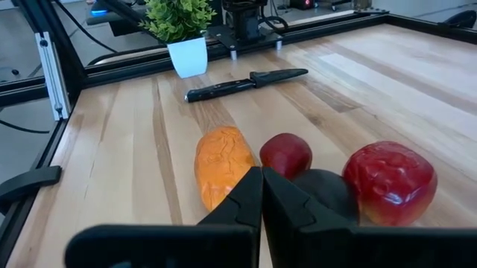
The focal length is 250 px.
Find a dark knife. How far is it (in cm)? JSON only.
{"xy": [262, 78], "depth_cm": 39.1}
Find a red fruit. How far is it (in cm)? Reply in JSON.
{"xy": [391, 176], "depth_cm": 16.7}
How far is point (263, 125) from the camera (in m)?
0.312
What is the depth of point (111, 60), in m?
0.560
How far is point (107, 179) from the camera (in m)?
0.261
